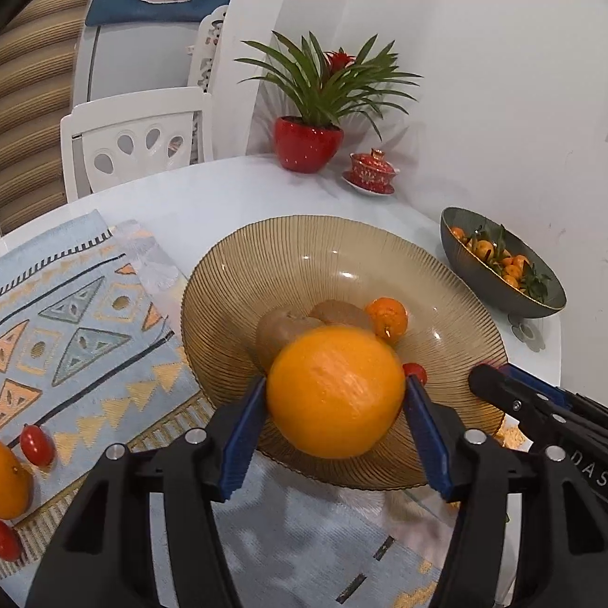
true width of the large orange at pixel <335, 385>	53 mm.
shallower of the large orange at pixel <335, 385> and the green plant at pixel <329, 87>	The large orange.
